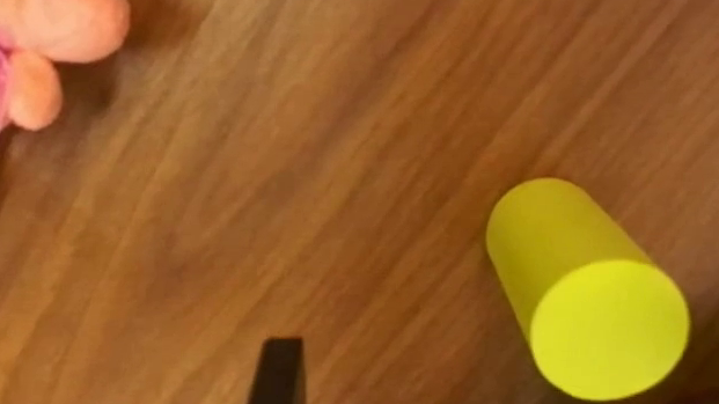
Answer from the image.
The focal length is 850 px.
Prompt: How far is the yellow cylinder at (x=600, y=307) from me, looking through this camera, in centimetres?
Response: The yellow cylinder at (x=600, y=307) sits about 15.3 cm away.

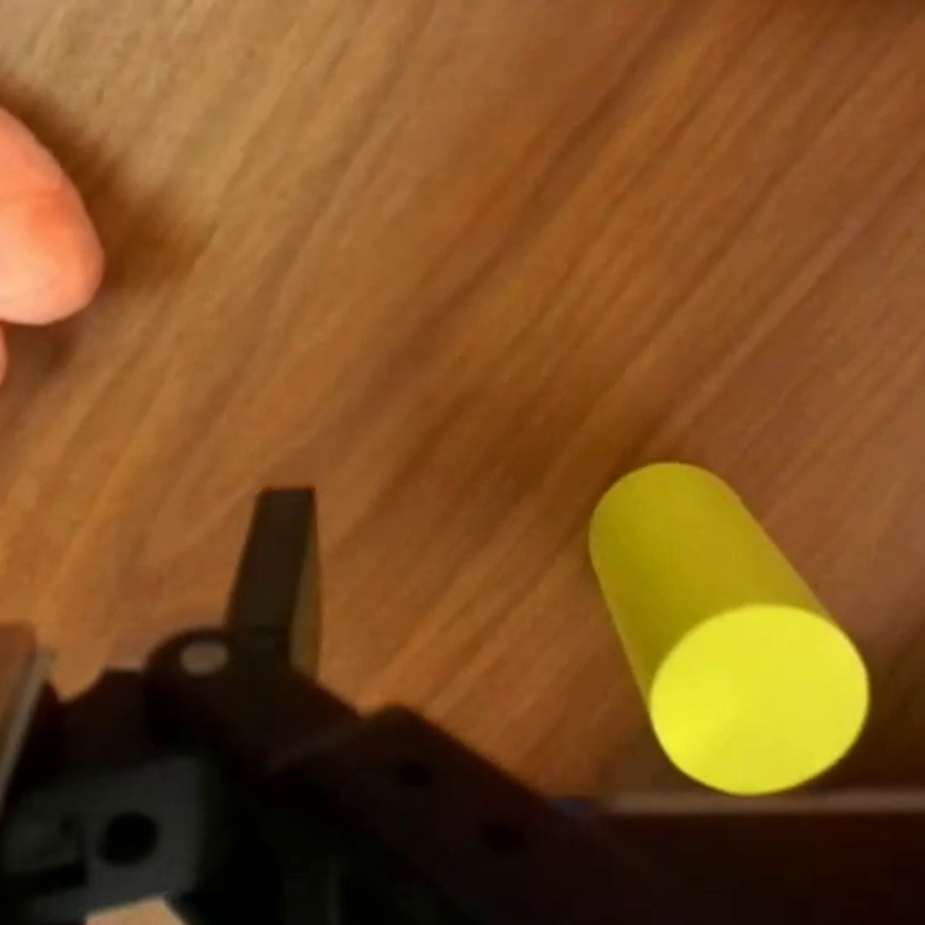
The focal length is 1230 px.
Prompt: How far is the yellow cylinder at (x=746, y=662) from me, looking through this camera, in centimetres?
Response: The yellow cylinder at (x=746, y=662) sits about 16.4 cm away.

